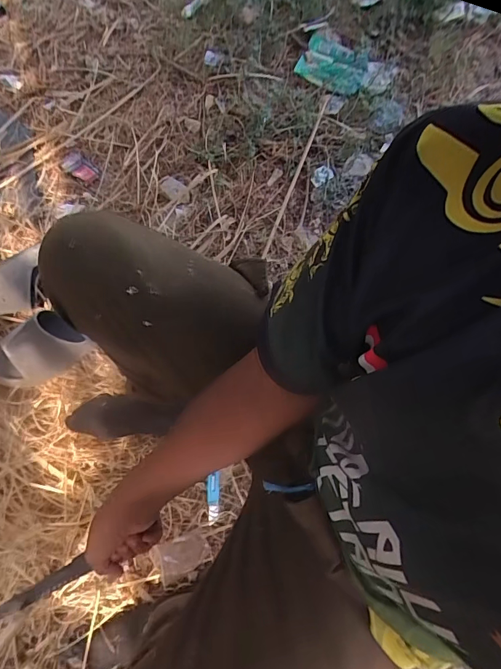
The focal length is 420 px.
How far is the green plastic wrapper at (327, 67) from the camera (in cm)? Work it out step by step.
Endpoints: (301, 55), (361, 88)
Actual span ≈ 16.6 cm
Span in pixels = √((361 − 301)² + (88 − 55)²) = 68 px
Distance = focal length × actual span / span in pixels = 420 × 16.6 / 68 = 102.5 cm
